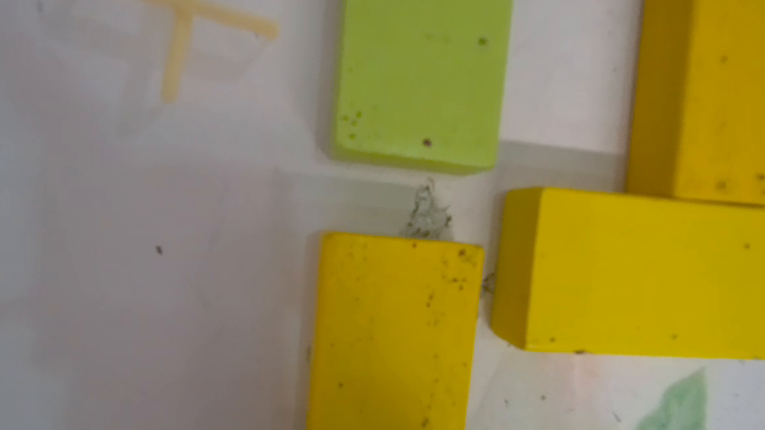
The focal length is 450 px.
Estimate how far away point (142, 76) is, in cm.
8.4
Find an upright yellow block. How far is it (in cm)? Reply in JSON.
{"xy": [725, 41], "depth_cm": 8.7}
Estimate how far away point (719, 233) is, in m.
0.091
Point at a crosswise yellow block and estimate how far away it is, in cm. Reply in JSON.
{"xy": [650, 276], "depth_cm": 8.9}
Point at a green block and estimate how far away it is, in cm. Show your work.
Pixel: (424, 27)
Edge pixels: (341, 19), (510, 32)
Apparent span = √((510 − 341)² + (32 − 19)²) = 169 px
Actual span ≈ 3.0 cm
Depth = focal length × actual span ÷ apparent span = 450 × 3.0 ÷ 169 = 8.0 cm
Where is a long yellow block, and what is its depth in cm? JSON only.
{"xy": [389, 415], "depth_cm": 8.4}
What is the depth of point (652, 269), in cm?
8.9
